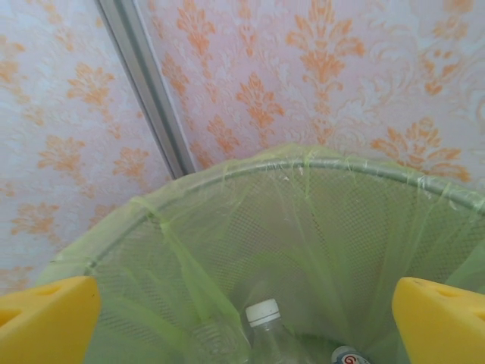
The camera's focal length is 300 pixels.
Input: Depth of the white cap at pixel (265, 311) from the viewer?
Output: 28.2 centimeters
